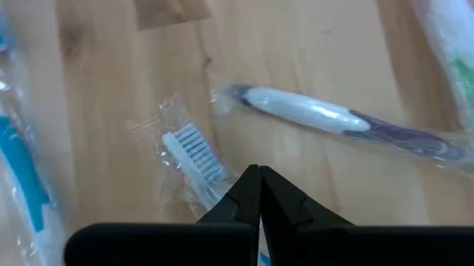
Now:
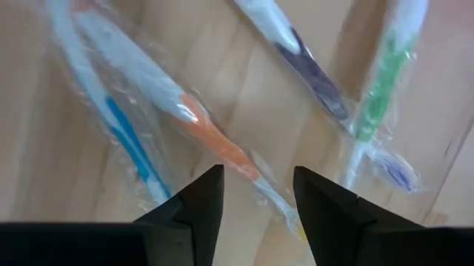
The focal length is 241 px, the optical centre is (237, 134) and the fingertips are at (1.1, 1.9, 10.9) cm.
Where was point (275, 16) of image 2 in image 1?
[330, 112]
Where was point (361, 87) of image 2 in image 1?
[458, 119]
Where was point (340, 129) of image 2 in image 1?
[462, 170]
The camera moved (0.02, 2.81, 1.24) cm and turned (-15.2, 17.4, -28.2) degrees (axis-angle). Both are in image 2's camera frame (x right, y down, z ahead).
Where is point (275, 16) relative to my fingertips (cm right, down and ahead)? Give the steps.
Match in image 1: (330, 112)
Lens distortion: small
Without the rotation = (330, 112) rotated by (15.2, -17.4, 28.2) degrees = (271, 79)
Parallax in y = 79 - 16 = 63 px
Pixels from centre = 79 - 134 = -55 px
Depth = (focal length * move down - pixels from centre * move ahead) / parallax = (241 * 2.81 - (-55) * 1.24) / 63 = (677.21 - (-68.2)) / 63 = 745.41 / 63 = 11.8 cm
Right of the camera = (x - centre x) * depth / focal length = (275 - 237) * 11.8 / 241 = 1.9 cm
Down from the camera = (y - centre y) * depth / focal length = (16 - 134) * 11.8 / 241 = -5.8 cm
From the fingertips = (right, down, depth) - fingertips = (1.9, -5.8, 11.8) - (1.1, 1.9, 10.9) = (0.8, -7.7, 0.9) cm
Is that point where the fingertips would close? no
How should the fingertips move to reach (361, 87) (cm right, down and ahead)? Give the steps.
Match in image 1: (458, 119)
Lens distortion: small
Without the rotation = (458, 119) rotated by (15.2, -17.4, 28.2) degrees = (351, 137)
Parallax in y = 137 - 87 = 50 px
Pixels from centre = 137 - 134 = 3 px
Depth = (focal length * move down - pixels from centre * move ahead) / parallax = (241 * 2.81 - 3 * 1.24) / 50 = (677.21 - 3.72) / 50 = 673.49 / 50 = 13.5 cm
Right of the camera = (x - centre x) * depth / focal length = (361 - 237) * 13.5 / 241 = 6.9 cm
Down from the camera = (y - centre y) * depth / focal length = (87 - 134) * 13.5 / 241 = -2.6 cm
From the fingertips = (right, down, depth) - fingertips = (6.9, -2.6, 13.5) - (1.1, 1.9, 10.9) = (5.8, -4.5, 2.6) cm
Is that point where the fingertips would close? no
